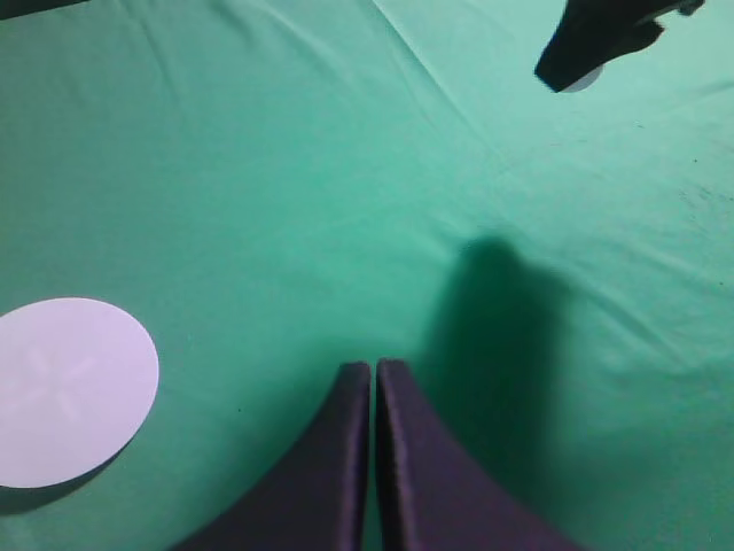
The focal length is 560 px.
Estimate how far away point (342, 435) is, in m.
0.086
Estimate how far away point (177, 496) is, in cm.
31.6
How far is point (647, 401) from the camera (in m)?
0.356
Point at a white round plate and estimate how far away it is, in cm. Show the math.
Pixel: (77, 356)
Opposite edges: (79, 299), (79, 475)
Span in the image = 475 − 299 = 176 px
Physical span ≈ 11.4 cm
Distance from the camera = focal length × physical span / span in the image = 560 × 11.4 / 176 = 36.3 cm
